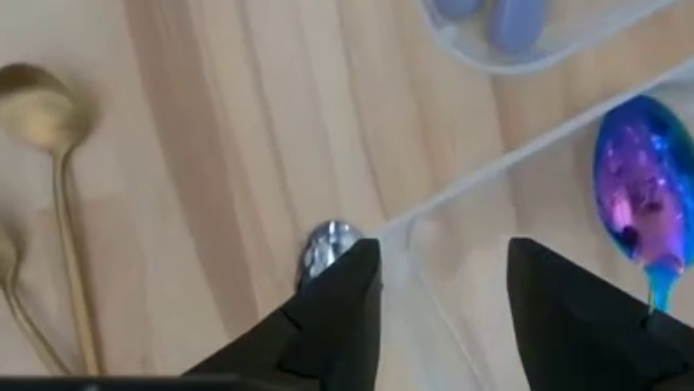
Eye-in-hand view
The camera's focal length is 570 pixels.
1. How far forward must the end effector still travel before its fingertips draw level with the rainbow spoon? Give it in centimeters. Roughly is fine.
Still 9 centimeters.
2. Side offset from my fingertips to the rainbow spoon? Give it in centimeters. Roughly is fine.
Just about 8 centimeters to the right.
